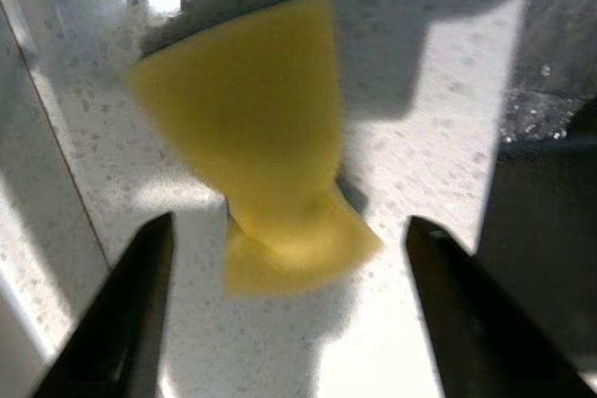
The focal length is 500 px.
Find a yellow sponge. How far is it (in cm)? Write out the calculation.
Position in the image: (253, 121)
Edge pixels: (223, 23), (313, 288)
Size in the image = √((313 - 223)² + (288 - 23)²) = 280 px
Real size ≈ 9.9 cm
Distance from the camera = focal length · real size / size in the image = 500 · 9.9 / 280 = 17.7 cm
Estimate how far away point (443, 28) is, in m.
0.157
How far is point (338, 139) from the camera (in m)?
0.171
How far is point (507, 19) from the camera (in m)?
0.154
